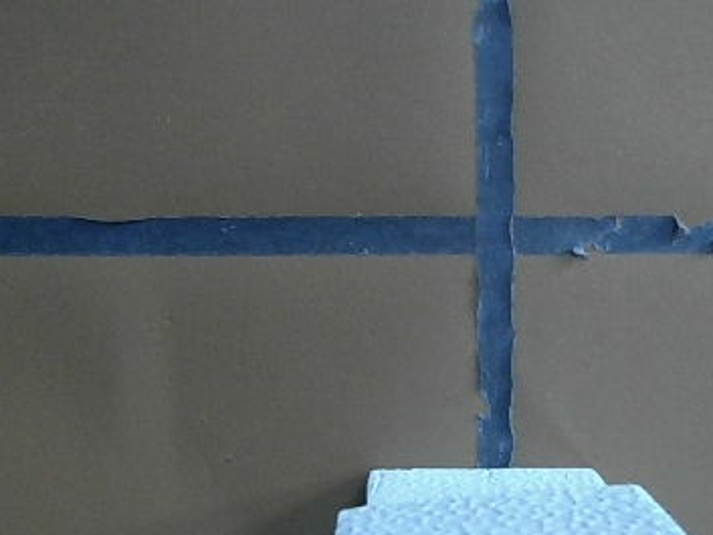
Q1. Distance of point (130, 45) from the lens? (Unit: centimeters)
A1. 24.4cm

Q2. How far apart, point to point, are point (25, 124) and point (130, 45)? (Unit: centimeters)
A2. 3.3cm

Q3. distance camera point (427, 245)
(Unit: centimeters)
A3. 24.1cm

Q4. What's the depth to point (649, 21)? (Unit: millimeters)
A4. 237mm

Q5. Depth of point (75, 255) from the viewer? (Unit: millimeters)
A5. 246mm

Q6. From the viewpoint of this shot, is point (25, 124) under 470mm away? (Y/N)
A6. Y

